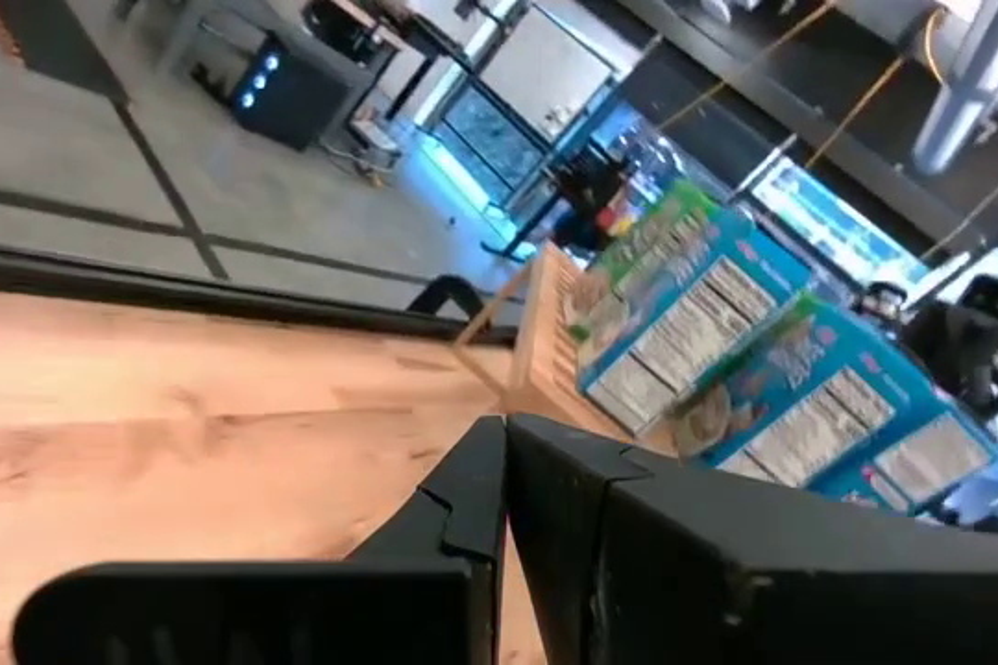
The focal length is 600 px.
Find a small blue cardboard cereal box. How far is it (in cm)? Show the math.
Location: (719, 289)
Opposite edges: (591, 400), (771, 240)
Size in the image = sqrt((771 - 591)^2 + (400 - 240)^2) = 241 px
Actual size ≈ 11.5 cm
Distance from the camera = focal length * actual size / size in the image = 600 * 11.5 / 241 = 28.6 cm
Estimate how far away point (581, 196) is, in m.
4.197
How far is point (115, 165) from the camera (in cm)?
207.3
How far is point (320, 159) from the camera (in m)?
3.614
